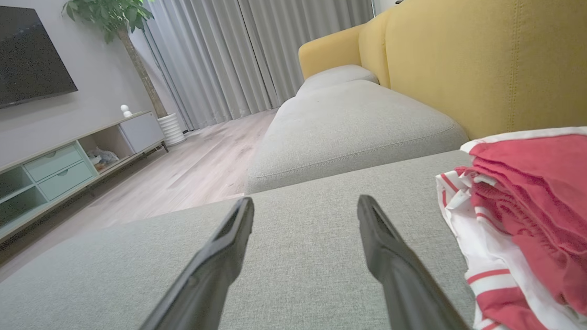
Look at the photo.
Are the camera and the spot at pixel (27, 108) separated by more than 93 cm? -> yep
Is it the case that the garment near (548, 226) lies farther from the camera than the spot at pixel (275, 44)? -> nope
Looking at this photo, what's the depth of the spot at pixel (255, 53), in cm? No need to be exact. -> Somewhere near 360 cm.
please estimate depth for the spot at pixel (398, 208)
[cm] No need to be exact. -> 28 cm, roughly.
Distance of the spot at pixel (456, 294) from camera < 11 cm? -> nope
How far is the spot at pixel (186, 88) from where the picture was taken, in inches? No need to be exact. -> Looks like 153 in.
